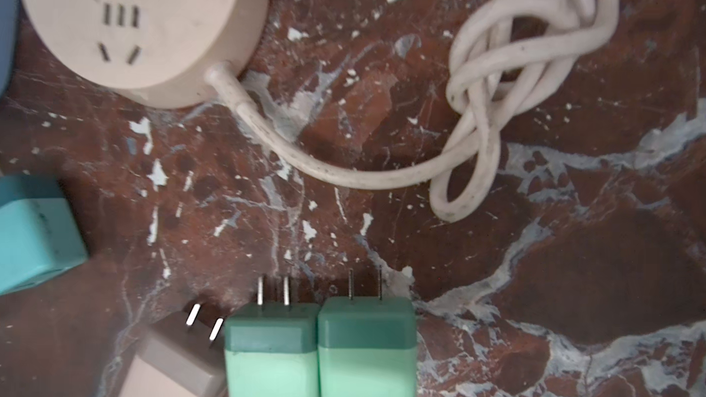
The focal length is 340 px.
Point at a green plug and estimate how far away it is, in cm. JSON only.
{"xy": [367, 326], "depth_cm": 14.0}
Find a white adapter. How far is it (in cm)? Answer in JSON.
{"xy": [144, 4], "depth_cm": 13.7}
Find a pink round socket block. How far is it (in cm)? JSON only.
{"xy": [174, 384], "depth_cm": 15.0}
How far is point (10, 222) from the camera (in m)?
0.153
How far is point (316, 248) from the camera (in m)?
0.166
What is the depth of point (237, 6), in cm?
13.5
